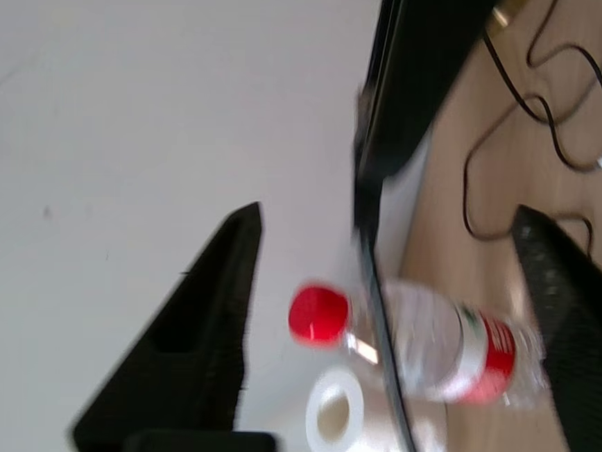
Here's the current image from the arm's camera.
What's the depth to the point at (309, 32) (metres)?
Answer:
0.453 m or so.
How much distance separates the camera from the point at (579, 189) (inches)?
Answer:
Depth: 13.3 in.
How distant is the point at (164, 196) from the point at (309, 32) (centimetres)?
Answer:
I get 21.8 cm.
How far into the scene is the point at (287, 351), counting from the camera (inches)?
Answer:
Maybe 16.4 in.
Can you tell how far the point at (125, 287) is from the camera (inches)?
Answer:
It's roughly 14.1 in from the lens.
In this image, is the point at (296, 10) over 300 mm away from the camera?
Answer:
Yes.
